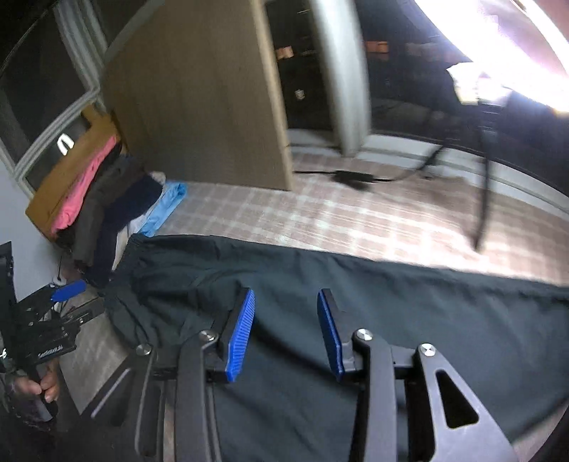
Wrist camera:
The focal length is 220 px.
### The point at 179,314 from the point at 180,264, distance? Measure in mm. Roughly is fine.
78 mm.

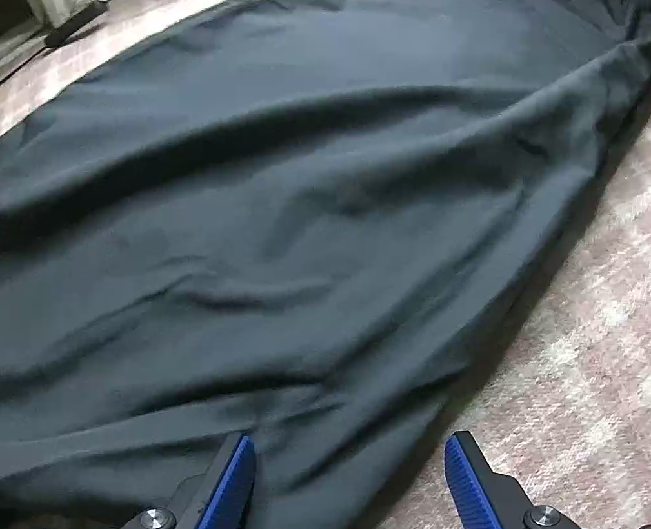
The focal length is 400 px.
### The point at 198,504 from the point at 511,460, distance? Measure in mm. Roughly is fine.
124 mm.

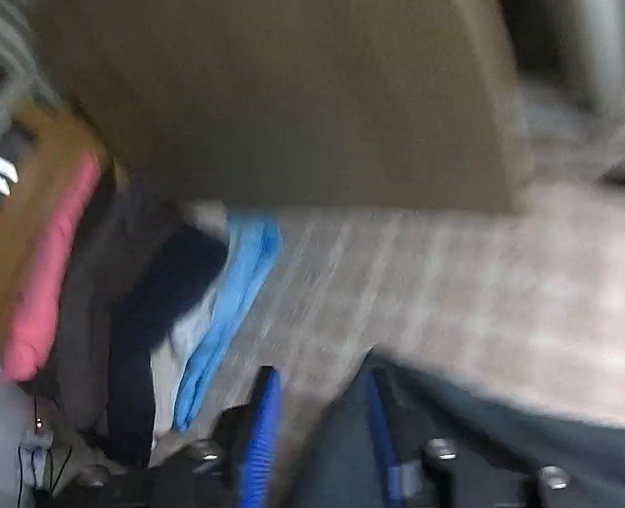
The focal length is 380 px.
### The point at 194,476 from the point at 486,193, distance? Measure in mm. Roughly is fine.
276 mm.

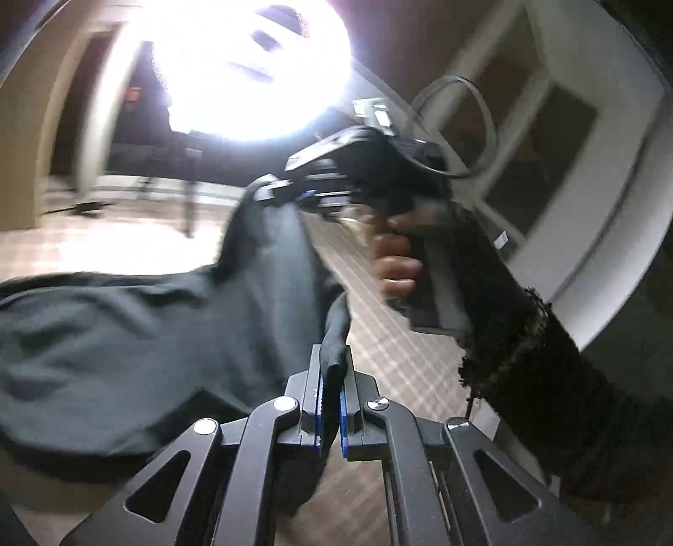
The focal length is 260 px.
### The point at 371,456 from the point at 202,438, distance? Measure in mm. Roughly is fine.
49 mm.

